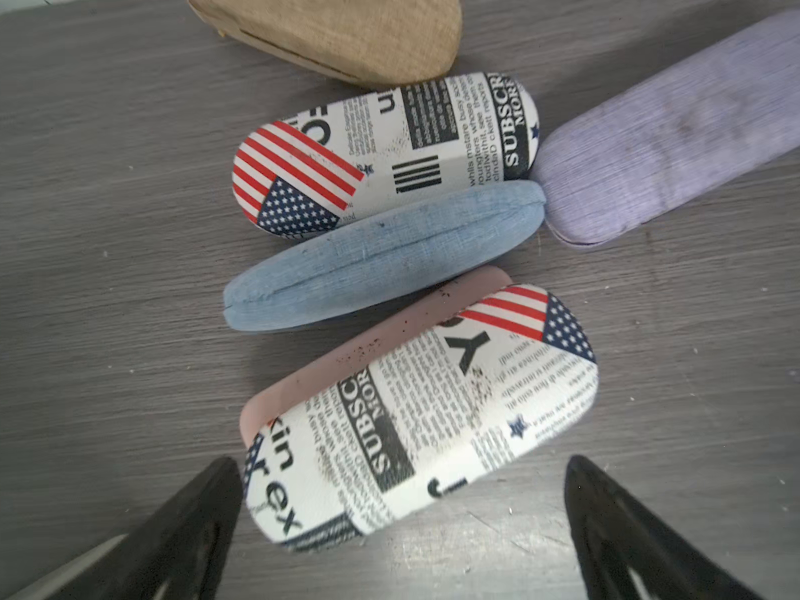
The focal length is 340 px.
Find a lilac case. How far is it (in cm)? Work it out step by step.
Position in the image: (766, 88)
Edge pixels: (666, 69), (722, 182)
Apparent size = √((722 - 666)² + (182 - 69)²) = 126 px
Physical size ≈ 5.7 cm
Distance from the camera = focal length · physical size / apparent size = 340 · 5.7 / 126 = 15.4 cm
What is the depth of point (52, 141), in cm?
21.5
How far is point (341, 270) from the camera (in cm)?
14.1
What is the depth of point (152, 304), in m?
0.209
